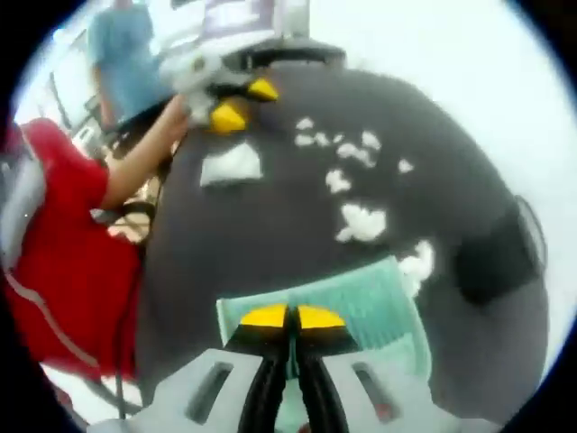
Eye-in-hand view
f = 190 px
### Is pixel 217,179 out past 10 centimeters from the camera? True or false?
True.

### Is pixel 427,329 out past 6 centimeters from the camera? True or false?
True.

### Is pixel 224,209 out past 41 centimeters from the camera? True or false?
False.

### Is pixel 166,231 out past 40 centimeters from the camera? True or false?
False.

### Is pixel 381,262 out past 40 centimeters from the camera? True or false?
False.

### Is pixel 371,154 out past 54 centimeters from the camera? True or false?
False.

